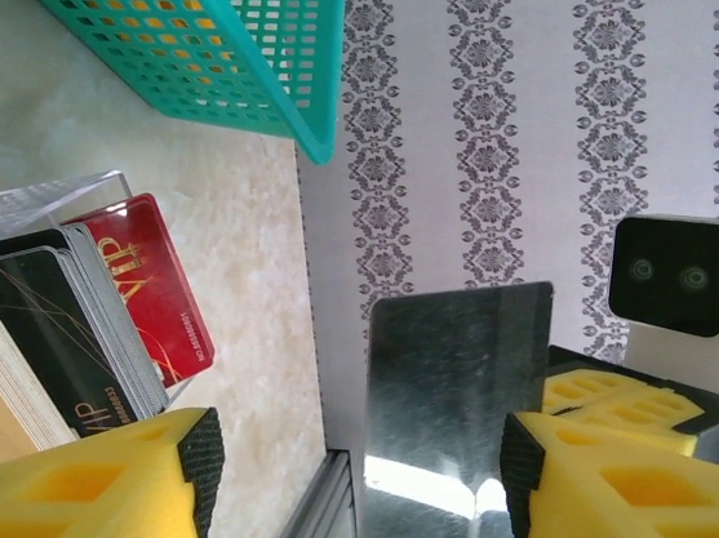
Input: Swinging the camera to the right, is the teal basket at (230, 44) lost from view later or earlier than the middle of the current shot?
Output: earlier
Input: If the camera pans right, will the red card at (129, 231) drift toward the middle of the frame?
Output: no
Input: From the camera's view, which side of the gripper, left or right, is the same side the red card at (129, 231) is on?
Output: left
